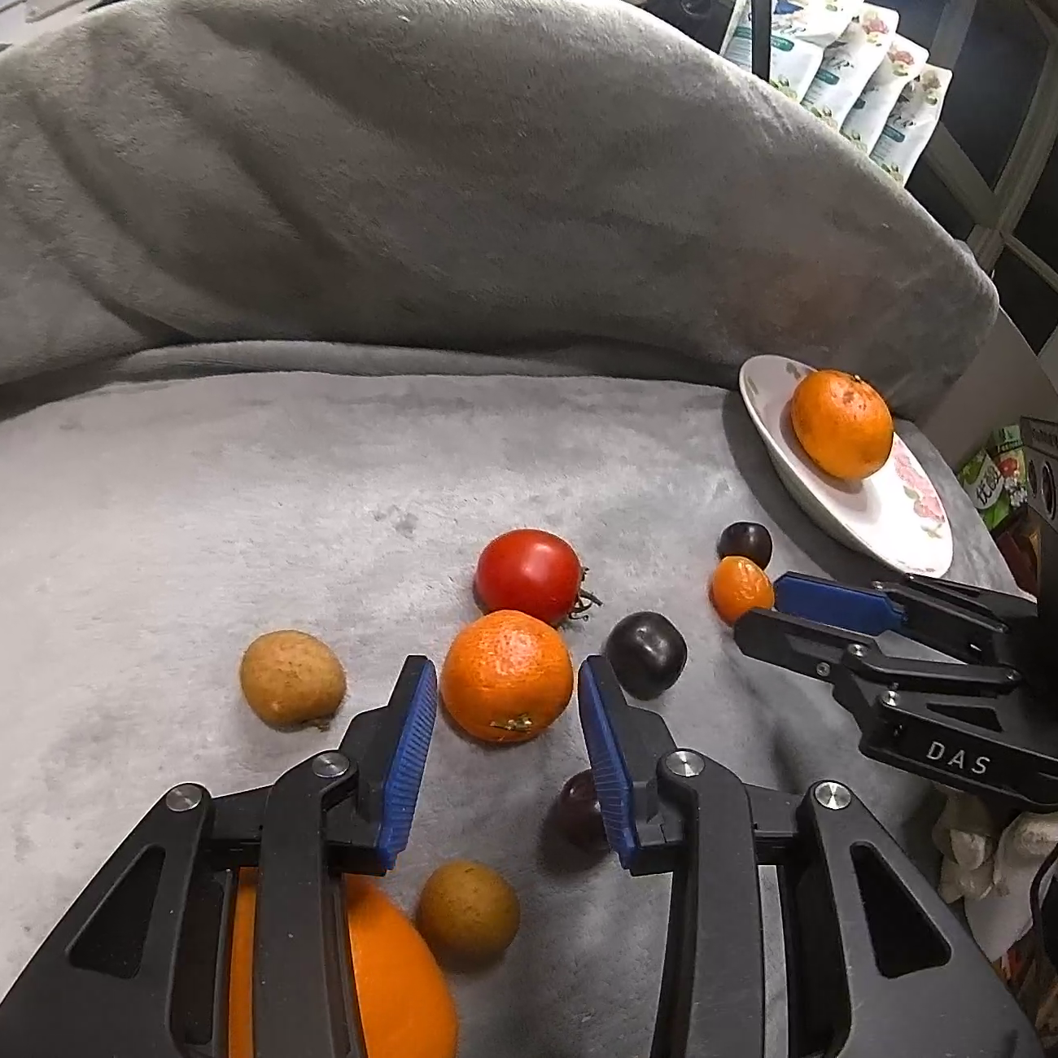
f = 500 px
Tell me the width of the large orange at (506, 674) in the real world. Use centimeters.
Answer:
approximately 3.5 centimeters
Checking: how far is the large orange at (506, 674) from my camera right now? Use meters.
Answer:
approximately 0.123 meters
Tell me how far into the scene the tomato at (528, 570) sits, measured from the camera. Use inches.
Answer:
approximately 6.0 inches
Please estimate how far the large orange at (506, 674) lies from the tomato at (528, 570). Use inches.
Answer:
approximately 1.5 inches
